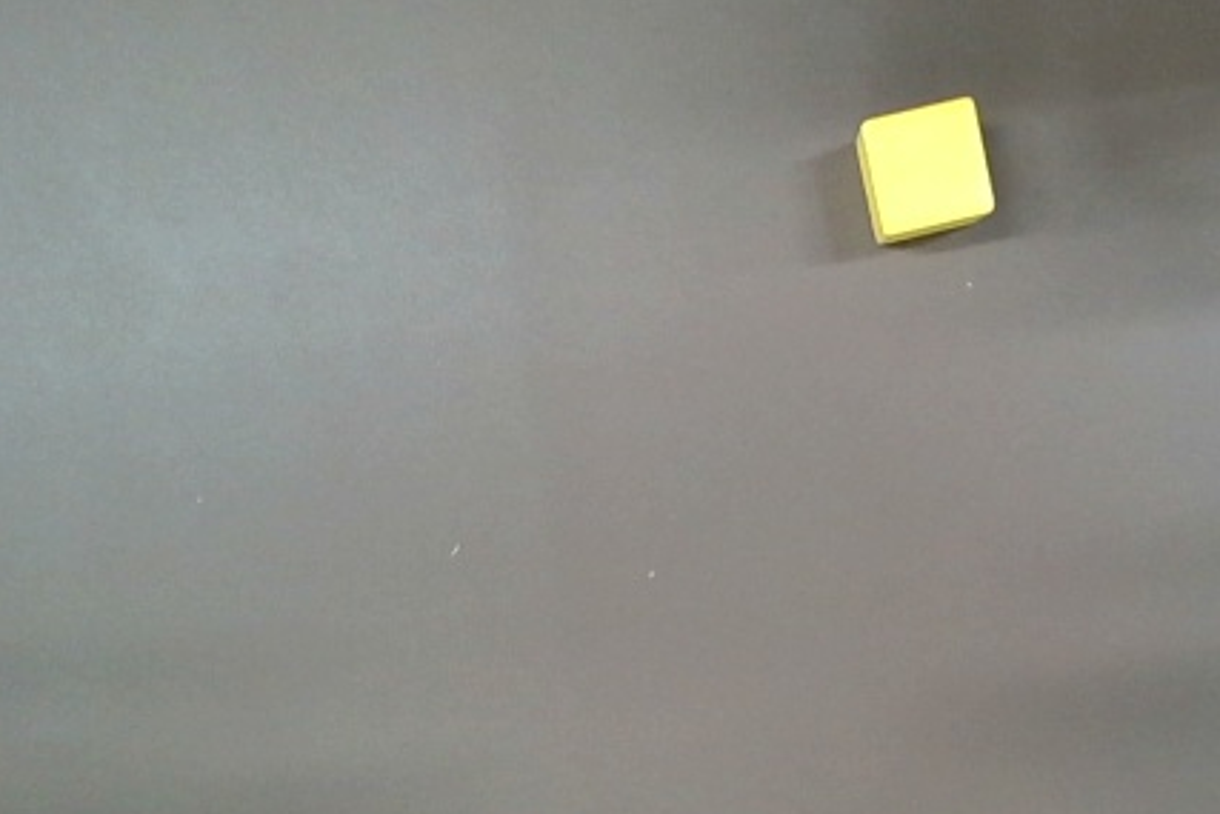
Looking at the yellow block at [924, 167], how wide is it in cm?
5.1
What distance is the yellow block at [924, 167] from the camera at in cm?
46.9
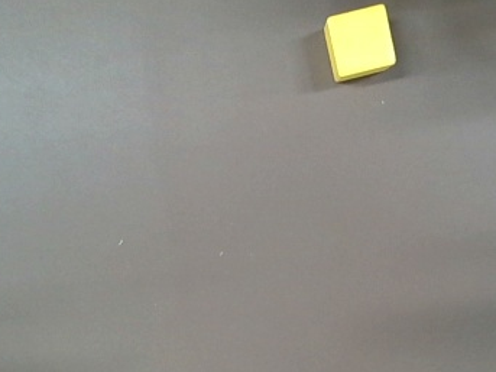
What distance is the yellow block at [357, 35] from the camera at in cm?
45.9
